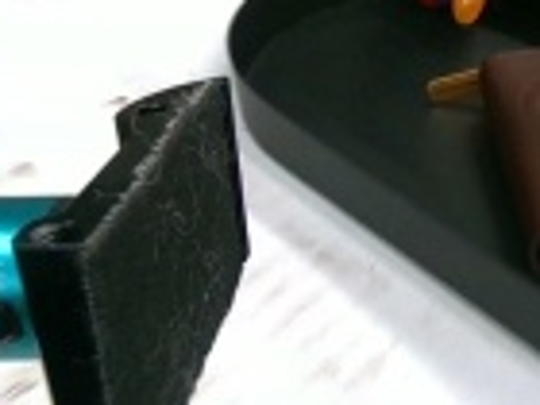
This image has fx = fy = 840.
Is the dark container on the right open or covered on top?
Open on top
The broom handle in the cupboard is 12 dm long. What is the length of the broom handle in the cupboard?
12 dm
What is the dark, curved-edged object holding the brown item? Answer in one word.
Tray
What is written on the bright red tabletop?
The tabletop is white, not red.
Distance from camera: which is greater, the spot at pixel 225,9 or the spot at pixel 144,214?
the spot at pixel 225,9
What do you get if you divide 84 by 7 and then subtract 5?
You get 7, because 84 divided by 7 is 12 and 12 minus 5 is 7.
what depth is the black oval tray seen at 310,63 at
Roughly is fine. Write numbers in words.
thirty-seven centimetres
